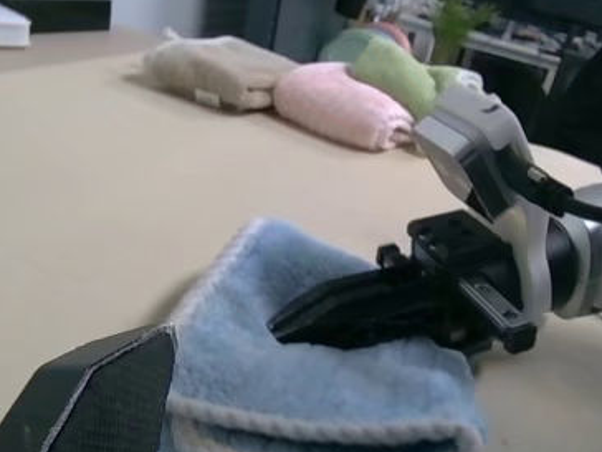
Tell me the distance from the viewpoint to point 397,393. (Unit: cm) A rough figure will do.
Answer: ~22 cm
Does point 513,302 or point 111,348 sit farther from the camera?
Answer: point 513,302
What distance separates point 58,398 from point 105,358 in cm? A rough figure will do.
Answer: ~1 cm
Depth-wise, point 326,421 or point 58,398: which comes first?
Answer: point 58,398
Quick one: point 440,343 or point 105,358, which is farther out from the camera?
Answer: point 440,343
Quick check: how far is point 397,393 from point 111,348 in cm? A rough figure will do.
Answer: ~15 cm
